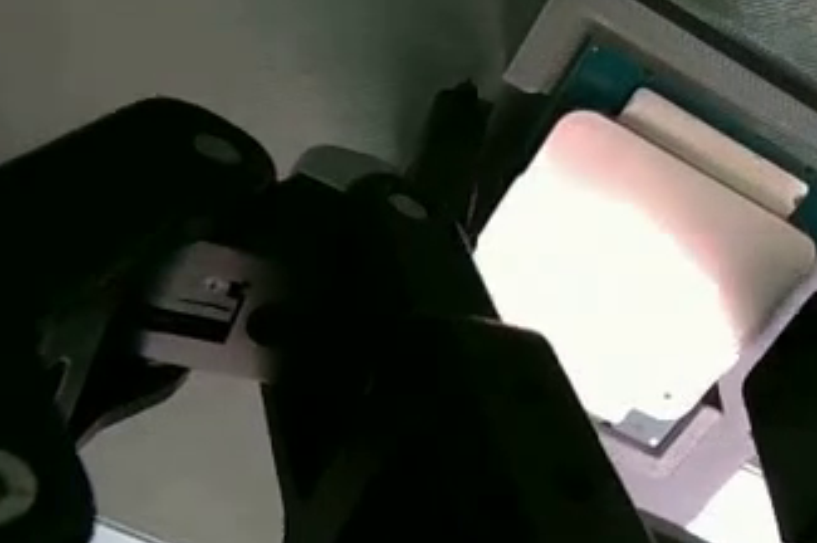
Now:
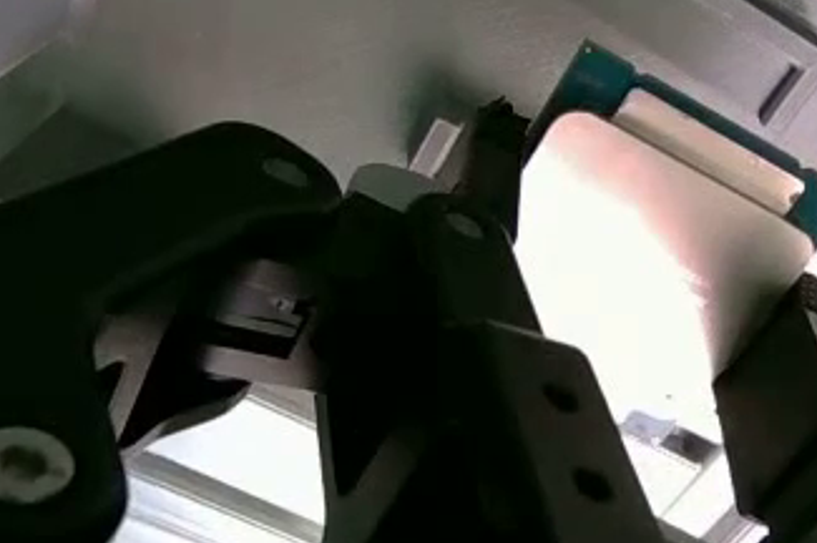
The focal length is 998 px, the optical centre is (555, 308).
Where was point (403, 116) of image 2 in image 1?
hidden
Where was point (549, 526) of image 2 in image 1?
on the gripper
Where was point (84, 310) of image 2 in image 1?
on the gripper
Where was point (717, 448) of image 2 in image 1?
out of view
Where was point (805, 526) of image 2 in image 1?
on the gripper
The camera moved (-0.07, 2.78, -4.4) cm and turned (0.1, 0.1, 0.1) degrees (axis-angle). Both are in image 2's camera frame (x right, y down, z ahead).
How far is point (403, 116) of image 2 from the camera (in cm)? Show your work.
In image 1: hidden, so can't triangulate
Depth ≈ 20.2 cm
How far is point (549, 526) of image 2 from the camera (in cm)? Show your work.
In image 1: it moves with the camera, so can't triangulate
Depth ≈ 7.4 cm
